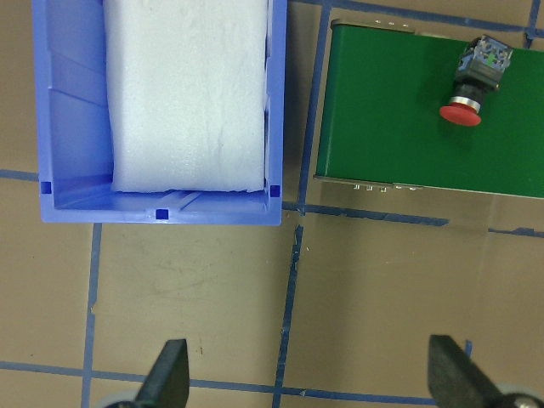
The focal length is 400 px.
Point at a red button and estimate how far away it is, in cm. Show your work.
Position in the image: (460, 114)
Edge pixels: (441, 107), (481, 121)
Span in pixels = √((481 − 441)² + (121 − 107)²) = 42 px
True span ≈ 4.0 cm
Distance = focal length × true span ÷ span in pixels = 400 × 4.0 ÷ 42 = 38.1 cm
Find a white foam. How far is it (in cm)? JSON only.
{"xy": [185, 63], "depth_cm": 41.2}
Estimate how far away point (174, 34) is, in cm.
40.8
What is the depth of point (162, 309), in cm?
48.0
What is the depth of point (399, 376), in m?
0.507
